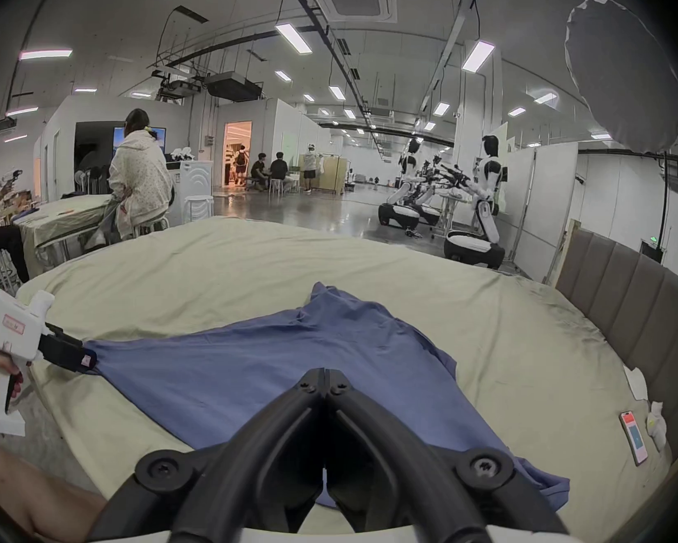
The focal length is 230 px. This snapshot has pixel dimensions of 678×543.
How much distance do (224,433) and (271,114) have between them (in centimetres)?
795.4

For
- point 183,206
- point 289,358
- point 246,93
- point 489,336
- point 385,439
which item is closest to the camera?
point 385,439

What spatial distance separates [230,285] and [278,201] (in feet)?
17.163

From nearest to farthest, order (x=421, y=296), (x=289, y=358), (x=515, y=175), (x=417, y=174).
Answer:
(x=289, y=358), (x=421, y=296), (x=515, y=175), (x=417, y=174)

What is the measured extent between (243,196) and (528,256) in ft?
20.525

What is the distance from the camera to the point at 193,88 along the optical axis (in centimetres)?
485.1

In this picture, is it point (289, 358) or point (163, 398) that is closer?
point (163, 398)

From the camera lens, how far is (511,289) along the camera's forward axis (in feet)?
2.608

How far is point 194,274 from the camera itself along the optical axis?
1.798ft

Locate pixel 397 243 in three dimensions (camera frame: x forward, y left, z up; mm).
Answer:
(3117, -794, 376)

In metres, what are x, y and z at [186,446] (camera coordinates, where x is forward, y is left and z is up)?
(0.173, 0.165, -0.196)

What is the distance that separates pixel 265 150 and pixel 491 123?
6588 millimetres

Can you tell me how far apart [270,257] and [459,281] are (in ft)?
2.186

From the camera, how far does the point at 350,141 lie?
731.3 centimetres

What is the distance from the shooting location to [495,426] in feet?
0.822

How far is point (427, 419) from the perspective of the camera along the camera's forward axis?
260mm

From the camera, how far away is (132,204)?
0.952 metres

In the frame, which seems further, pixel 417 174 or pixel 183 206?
pixel 417 174

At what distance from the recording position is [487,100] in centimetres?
420.5

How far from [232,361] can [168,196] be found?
4.660 ft

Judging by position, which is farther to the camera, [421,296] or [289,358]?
[421,296]

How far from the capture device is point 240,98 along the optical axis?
565.9 centimetres

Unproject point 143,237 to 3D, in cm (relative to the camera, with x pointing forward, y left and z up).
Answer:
(77.2, 84.4, 15.2)
